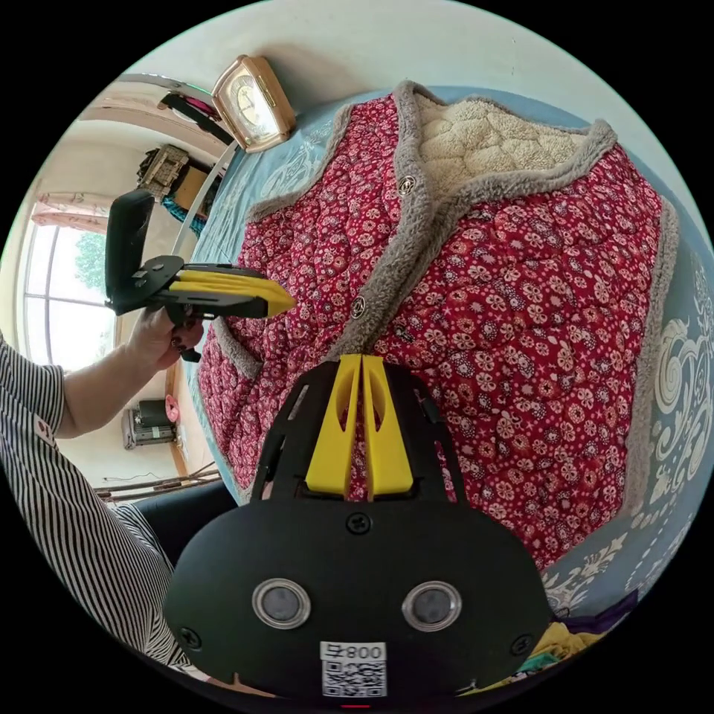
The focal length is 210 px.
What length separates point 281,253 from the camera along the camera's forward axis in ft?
0.83

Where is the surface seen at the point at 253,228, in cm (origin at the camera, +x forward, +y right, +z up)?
(25.2, -15.1, 19.9)

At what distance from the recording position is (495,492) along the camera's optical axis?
11.2 cm

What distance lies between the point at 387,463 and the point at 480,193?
185 mm

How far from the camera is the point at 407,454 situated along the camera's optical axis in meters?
0.07

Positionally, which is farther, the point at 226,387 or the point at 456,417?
the point at 226,387

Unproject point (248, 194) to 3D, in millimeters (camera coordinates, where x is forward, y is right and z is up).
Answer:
(413, -289, 455)

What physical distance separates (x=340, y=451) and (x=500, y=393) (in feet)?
0.38

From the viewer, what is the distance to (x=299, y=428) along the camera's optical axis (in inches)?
3.02

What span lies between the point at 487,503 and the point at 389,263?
0.20 m

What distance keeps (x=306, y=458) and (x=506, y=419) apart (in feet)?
0.42

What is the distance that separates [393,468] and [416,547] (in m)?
0.03

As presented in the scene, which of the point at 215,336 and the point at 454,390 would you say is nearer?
the point at 454,390

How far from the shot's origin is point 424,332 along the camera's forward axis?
151mm

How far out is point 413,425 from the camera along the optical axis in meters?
0.08

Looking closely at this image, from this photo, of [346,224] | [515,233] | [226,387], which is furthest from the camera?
[226,387]

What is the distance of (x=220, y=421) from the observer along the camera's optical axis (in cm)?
29.4

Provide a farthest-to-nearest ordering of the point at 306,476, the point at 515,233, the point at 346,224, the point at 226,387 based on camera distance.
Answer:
the point at 226,387 > the point at 346,224 > the point at 515,233 > the point at 306,476

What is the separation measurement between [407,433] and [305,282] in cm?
19.8

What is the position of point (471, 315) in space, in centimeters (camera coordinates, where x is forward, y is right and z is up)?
(13.1, 8.1, 3.3)

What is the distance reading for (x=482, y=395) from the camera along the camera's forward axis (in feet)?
0.41

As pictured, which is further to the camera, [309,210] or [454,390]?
[309,210]

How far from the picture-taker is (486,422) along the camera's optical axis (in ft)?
0.41
